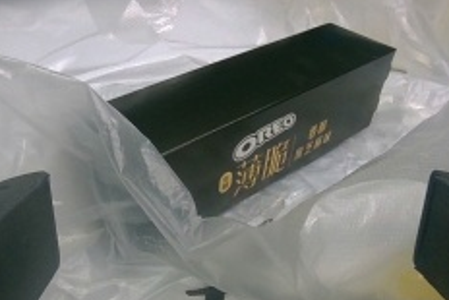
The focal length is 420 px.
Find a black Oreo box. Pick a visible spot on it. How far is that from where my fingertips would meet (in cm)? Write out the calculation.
Where the fingertips would meet: pixel (225, 181), depth ≈ 10.8 cm
Black Oreo box: pixel (262, 117), depth ≈ 18.7 cm
Ahead = object depth - fingertip depth = 18.7 - 10.8 = 7.9 cm
Right of the fingertips ≈ 2.0 cm
Down from the fingertips ≈ -3.2 cm
Total distance = √(ahead² + right² + down²) = √(7.9² + 2.0² + (-3.2)²) = 8.8 cm
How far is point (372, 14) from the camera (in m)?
0.29
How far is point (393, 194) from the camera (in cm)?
10.2
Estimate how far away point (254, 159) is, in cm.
20.1
